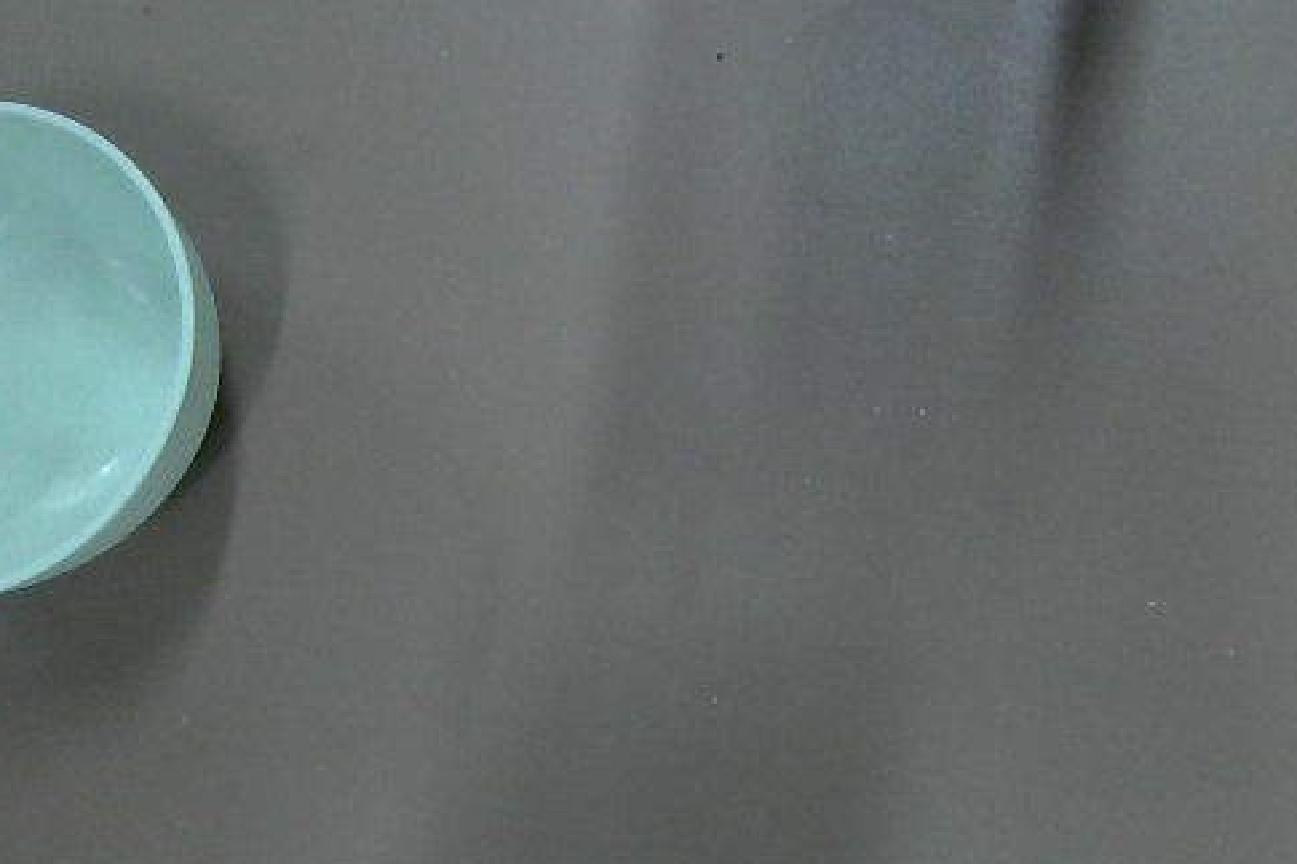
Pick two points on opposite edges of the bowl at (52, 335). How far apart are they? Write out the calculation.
Physical size ~ 12.5 cm
Edges: (50, 113), (50, 576)
Size in the image = 576 - 113 = 463 px
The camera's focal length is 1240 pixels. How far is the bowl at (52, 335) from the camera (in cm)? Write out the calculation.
Depth = focal length * physical size / size in the image = 1240 * 12.5 / 463 = 33.5 cm
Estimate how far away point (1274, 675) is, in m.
0.34
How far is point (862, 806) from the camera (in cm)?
33.9
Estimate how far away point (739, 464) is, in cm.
35.6
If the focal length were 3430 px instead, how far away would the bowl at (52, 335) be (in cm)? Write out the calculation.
Depth = focal length * physical size / size in the image = 3430 * 12.5 / 463 = 92.6 cm
